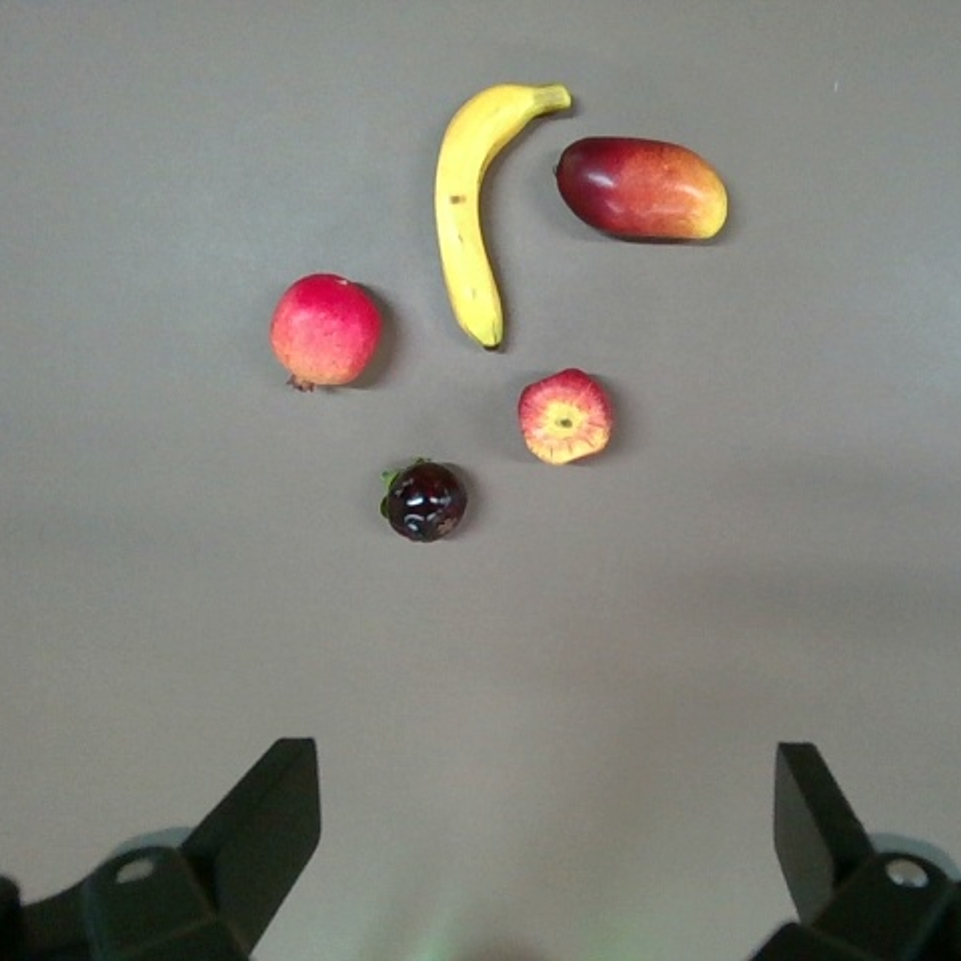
Determine whether the small red apple located at (563, 409) is narrower than 10 cm. Write 1 for yes and 0 for no.
1
How wide must the gripper open to fit around the small dark round fruit?
6.1 cm
Can you estimate how far the small dark round fruit located at (425, 499) is from the small red apple located at (563, 409)?
12.5 cm
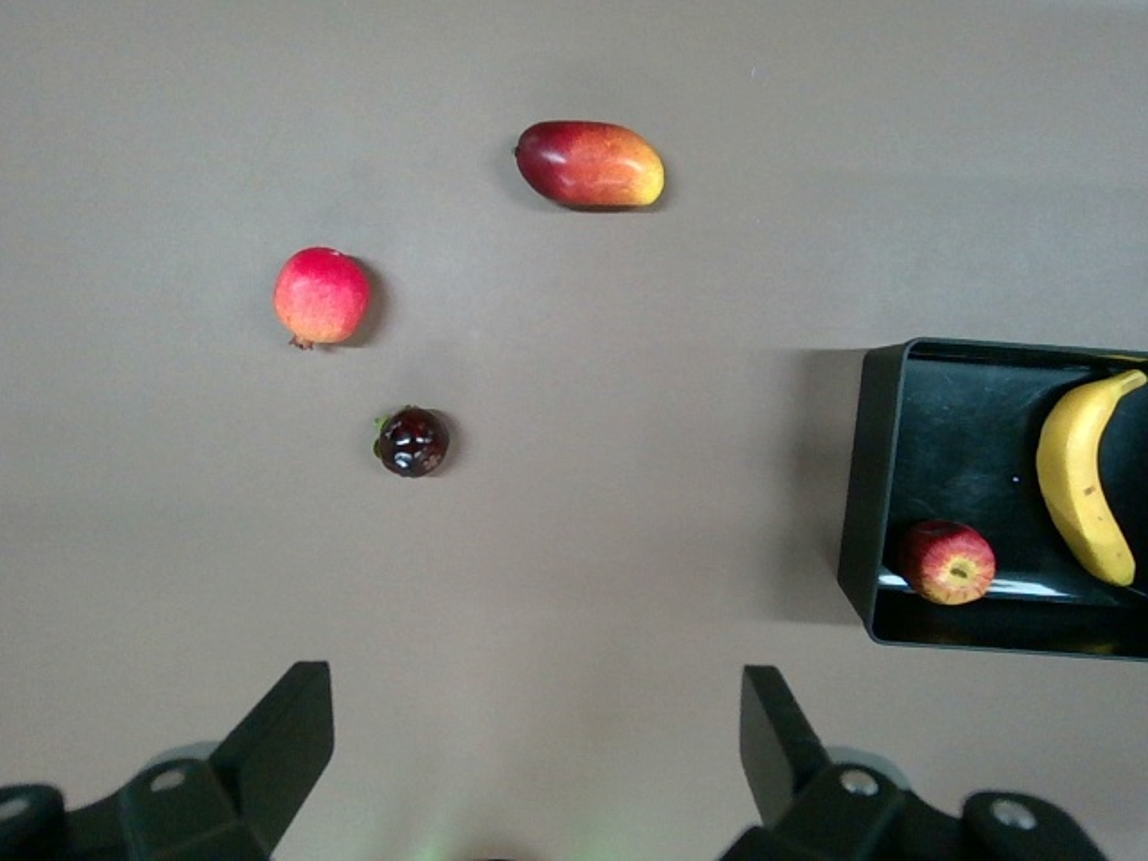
Can you estimate how far the small red apple located at (946, 560) is from the box located at (951, 411)?
13.7 cm
